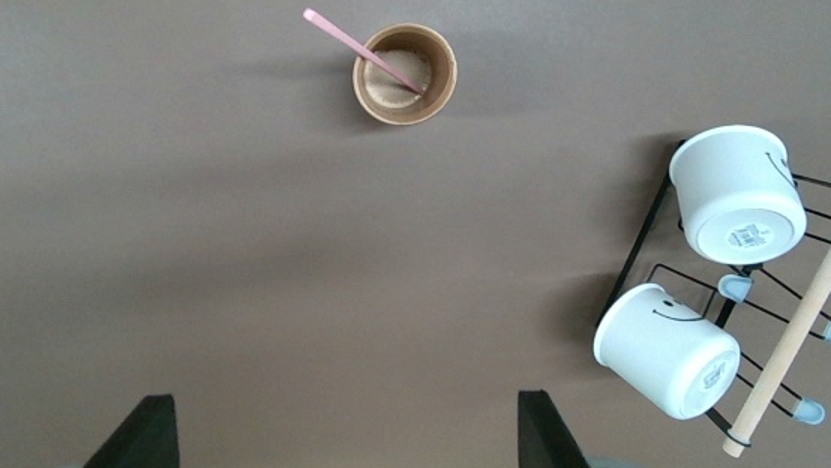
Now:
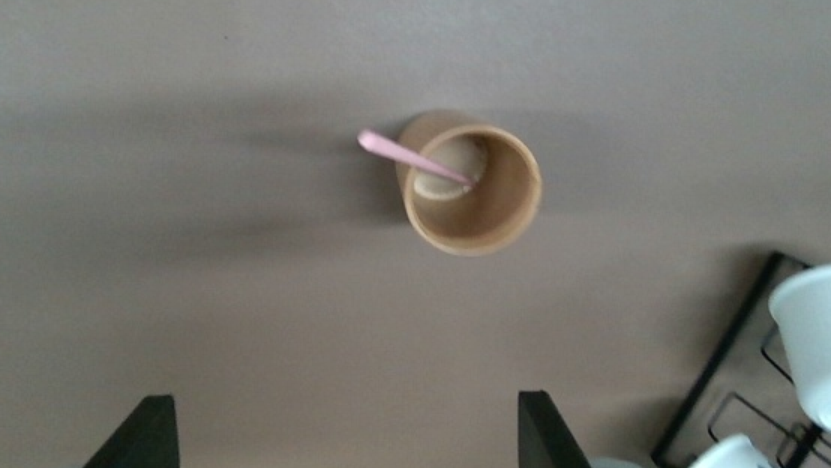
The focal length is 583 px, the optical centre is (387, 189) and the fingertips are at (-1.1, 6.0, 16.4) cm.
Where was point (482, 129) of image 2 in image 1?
[409, 26]
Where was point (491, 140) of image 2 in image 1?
[423, 41]
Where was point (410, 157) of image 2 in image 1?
[355, 45]
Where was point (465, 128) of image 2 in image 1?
[396, 25]
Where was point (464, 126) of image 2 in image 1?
[395, 24]
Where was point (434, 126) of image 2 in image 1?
[379, 35]
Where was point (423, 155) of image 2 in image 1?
[368, 47]
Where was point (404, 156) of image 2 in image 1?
[347, 41]
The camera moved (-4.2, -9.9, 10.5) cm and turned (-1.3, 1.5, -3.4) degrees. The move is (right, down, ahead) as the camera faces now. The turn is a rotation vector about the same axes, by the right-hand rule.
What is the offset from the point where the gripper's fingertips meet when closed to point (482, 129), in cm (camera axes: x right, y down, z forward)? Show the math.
Same point in image 1: (409, 26)
Lens distortion: small
Corrected for the turn = (409, 26) rotated by (1.3, -1.5, 3.4) degrees = (404, 13)
Shift in y = 13 - 129 = -116 px
Pixels from centre = 13 - 189 = -176 px
Depth = (focal length × move down - pixels from centre × move ahead) / shift = (583 × (-9.9) - (-176) × 10.5) / (-116) = (-5771.7 - (-1848)) / (-116) = -3923.7 / (-116) = 33.8 cm
Right of the camera = (x - centre x) × depth / focal length = (482 - 387) × 33.8 / 583 = 5.5 cm
Down from the camera = (y - centre y) × depth / focal length = (129 - 189) × 33.8 / 583 = -3.5 cm
Offset = (right, down, depth) - fingertips = (5.5, -3.5, 33.8) - (-1.1, 6.0, 16.4) = (6.6, -9.5, 17.4) cm
Between the fingers? no
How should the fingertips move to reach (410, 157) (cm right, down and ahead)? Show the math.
Same point in image 1: (355, 45)
Lens distortion: small
Corrected for the turn = (355, 45) rotated by (1.3, -1.5, 3.4) degrees = (349, 29)
Shift in y = 29 - 157 = -128 px
Pixels from centre = 29 - 189 = -160 px
Depth = (focal length × move down - pixels from centre × move ahead) / shift = (583 × (-9.9) - (-160) × 10.5) / (-128) = (-5771.7 - (-1680)) / (-128) = -4091.7 / (-128) = 32.0 cm
Right of the camera = (x - centre x) × depth / focal length = (410 - 387) × 32.0 / 583 = 1.3 cm
Down from the camera = (y - centre y) × depth / focal length = (157 - 189) × 32.0 / 583 = -1.8 cm
Offset = (right, down, depth) - fingertips = (1.3, -1.8, 32.0) - (-1.1, 6.0, 16.4) = (2.4, -7.8, 15.6) cm
Between the fingers? no
